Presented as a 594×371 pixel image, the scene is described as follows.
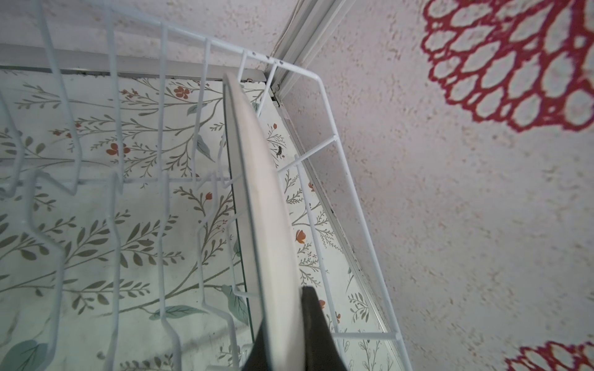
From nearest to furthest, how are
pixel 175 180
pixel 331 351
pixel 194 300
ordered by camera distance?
pixel 331 351 < pixel 194 300 < pixel 175 180

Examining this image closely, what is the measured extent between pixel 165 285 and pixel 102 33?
0.25 metres

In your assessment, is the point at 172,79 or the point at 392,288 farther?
the point at 392,288

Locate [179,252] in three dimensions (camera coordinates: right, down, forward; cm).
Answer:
(-10.2, 5.9, 18.3)

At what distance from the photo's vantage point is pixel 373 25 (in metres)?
0.26

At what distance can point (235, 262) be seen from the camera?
20.6cm

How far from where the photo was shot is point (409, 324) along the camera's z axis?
1.062ft

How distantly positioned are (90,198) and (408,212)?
13.47 inches

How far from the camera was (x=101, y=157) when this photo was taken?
0.18m

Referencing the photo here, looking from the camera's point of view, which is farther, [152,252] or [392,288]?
[392,288]

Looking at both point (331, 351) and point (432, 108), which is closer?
point (331, 351)

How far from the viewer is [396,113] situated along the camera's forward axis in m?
0.27

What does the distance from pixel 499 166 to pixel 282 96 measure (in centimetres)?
32.3

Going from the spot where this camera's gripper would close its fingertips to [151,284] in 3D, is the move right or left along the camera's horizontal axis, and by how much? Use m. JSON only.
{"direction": "left", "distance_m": 0.113}

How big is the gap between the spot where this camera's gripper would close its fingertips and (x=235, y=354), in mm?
129

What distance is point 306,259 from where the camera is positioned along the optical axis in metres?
0.25

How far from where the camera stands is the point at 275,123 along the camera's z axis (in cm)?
30.8

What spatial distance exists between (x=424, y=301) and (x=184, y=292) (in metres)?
0.32

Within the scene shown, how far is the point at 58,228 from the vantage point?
0.487 ft

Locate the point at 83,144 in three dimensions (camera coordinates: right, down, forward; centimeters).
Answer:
(-17.7, -2.8, 17.4)

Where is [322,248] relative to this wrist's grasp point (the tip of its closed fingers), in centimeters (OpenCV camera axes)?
(3.7, 3.3, 17.8)

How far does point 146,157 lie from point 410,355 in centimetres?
45.4

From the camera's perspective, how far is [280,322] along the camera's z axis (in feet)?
0.21

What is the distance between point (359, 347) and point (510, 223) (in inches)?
8.24

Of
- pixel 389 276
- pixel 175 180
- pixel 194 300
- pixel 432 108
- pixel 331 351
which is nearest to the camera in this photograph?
pixel 331 351

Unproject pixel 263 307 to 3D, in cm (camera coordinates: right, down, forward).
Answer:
(-1.0, 3.8, 6.6)

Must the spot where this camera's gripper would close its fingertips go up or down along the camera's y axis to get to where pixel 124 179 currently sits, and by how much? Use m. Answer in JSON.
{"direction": "up", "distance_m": 0.052}
